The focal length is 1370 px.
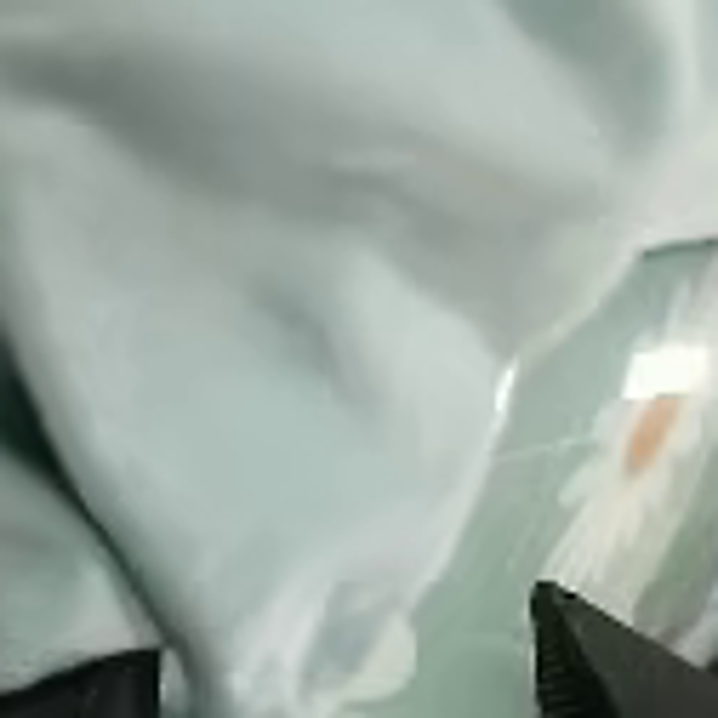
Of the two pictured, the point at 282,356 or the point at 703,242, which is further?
the point at 703,242

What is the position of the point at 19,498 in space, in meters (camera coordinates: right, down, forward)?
(-0.038, 0.016, 0.152)

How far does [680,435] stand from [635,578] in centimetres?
6.8

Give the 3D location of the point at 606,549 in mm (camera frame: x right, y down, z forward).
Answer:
(77, 59, 423)

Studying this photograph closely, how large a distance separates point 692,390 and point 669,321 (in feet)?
0.199

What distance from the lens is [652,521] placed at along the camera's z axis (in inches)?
17.97

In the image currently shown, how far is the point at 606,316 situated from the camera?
0.315 meters

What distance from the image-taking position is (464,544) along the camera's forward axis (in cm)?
30.9

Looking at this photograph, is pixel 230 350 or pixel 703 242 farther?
pixel 703 242

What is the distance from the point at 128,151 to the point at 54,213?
0.011m

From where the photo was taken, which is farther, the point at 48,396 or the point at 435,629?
the point at 435,629

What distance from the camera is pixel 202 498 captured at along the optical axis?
162 millimetres

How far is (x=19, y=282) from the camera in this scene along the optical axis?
0.453 feet

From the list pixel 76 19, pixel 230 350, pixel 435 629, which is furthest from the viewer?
pixel 435 629

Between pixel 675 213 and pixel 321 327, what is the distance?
17.1 centimetres

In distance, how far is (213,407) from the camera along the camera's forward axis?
0.530 ft

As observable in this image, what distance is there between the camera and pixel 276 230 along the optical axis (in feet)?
0.517

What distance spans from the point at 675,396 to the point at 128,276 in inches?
10.98

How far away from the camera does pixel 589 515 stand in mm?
387

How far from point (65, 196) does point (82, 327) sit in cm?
1.4

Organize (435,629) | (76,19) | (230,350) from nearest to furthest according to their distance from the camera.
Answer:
(76,19) → (230,350) → (435,629)

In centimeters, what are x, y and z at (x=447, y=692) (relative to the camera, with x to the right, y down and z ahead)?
(2.3, 8.7, 35.3)

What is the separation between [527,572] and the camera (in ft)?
1.185
